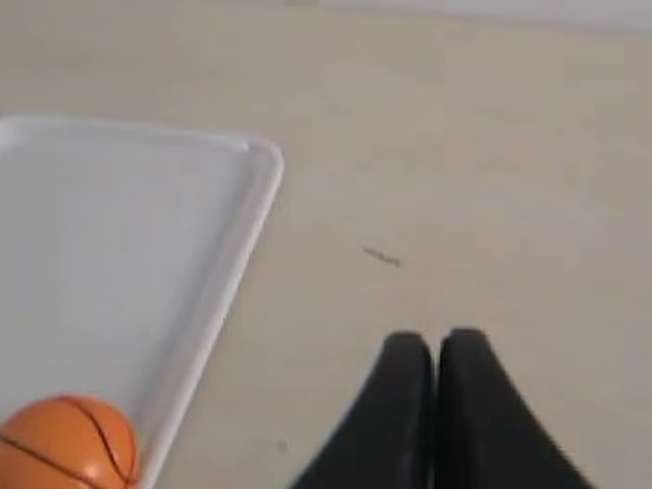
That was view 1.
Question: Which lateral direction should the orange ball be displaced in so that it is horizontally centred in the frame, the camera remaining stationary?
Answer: right

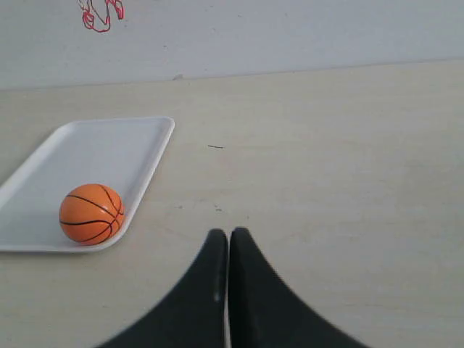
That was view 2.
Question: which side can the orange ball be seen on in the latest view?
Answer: left

